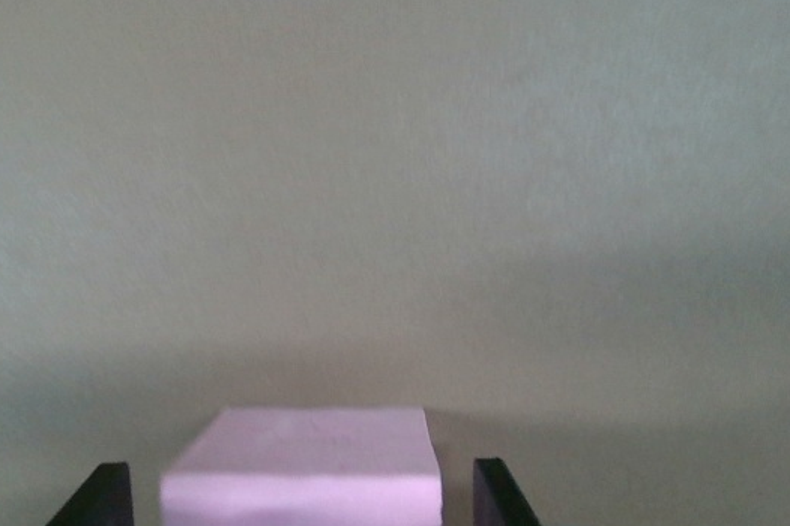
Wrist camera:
- Determine how far the end effector tips are from the pink block. Tell me briefly.
- Something like 3.8 centimeters.
